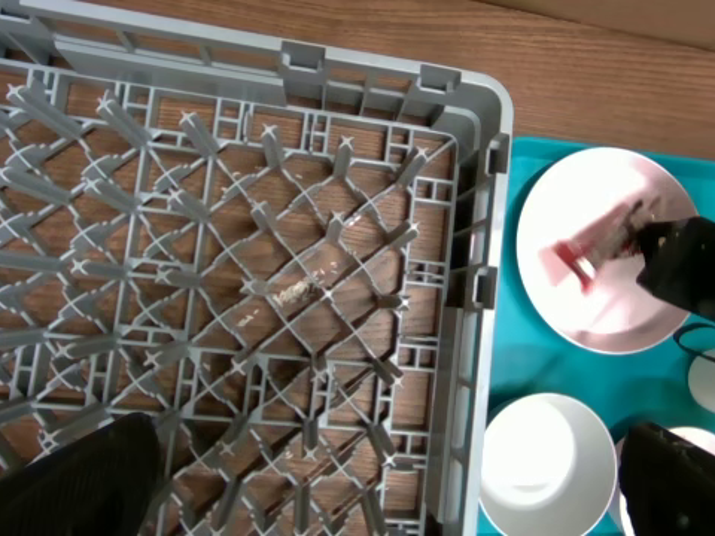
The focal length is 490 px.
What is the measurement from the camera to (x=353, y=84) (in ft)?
1.182

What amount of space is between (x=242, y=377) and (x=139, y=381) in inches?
2.97

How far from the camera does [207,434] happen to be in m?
0.384

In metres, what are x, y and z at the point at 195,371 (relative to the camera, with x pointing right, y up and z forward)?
(-0.125, -0.080, 0.385)

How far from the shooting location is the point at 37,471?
71 mm

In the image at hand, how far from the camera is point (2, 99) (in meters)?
0.400

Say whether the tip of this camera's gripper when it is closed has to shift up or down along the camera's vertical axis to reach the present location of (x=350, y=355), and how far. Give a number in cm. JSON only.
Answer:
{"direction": "down", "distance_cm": 3.7}

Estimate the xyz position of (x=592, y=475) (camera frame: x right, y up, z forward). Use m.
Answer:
(0.196, -0.173, 0.388)

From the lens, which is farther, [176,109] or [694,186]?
[694,186]

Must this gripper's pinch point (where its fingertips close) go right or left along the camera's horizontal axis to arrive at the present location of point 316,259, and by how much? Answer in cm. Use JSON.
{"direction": "left", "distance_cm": 3.9}

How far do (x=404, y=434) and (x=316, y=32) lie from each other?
14.08 inches

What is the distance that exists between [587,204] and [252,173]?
0.987 ft

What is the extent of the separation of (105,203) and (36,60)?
11.8 cm

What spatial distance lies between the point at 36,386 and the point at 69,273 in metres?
0.087

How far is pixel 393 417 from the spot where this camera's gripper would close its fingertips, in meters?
0.318

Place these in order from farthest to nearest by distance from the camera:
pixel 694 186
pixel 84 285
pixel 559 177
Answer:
pixel 694 186
pixel 559 177
pixel 84 285

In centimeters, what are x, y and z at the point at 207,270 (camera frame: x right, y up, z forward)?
(-11.7, -0.2, 39.2)

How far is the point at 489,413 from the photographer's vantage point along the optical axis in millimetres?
415

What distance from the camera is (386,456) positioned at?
0.389m

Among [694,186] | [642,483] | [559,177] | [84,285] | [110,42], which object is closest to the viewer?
[642,483]

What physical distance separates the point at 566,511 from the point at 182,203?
1.309ft

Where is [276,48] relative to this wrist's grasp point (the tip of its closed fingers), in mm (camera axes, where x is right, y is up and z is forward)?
(-60, 180, 232)

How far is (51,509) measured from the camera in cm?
6.9

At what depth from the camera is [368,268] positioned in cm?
40.6

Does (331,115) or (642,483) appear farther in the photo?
(331,115)

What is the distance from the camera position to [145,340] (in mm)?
386

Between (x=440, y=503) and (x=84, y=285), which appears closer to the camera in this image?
(x=440, y=503)
